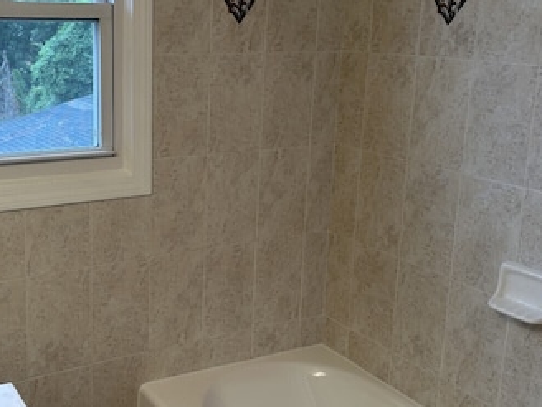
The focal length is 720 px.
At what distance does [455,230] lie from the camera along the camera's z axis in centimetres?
224

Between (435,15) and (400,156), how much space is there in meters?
0.45

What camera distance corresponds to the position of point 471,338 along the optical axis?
2.24 meters

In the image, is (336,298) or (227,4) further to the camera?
(336,298)

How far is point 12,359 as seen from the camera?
2092 mm

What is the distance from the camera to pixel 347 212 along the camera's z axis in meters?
2.61

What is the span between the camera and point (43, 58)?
79.4 inches

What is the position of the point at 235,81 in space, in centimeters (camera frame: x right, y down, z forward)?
(-12, -39, 231)

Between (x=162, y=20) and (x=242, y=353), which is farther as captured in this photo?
(x=242, y=353)

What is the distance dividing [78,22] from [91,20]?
40 mm

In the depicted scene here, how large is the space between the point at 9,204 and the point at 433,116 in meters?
1.30

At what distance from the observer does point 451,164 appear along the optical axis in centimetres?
223

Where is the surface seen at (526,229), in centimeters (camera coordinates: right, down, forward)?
(68, 7, 205)

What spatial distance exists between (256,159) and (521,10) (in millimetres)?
909

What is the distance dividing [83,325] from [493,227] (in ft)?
4.10

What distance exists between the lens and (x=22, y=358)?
2.11 m

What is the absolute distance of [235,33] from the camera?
2274mm

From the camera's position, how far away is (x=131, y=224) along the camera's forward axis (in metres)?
2.22

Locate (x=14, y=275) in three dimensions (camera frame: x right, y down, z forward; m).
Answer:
(-0.75, 0.21, 2.04)

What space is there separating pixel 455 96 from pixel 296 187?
63cm
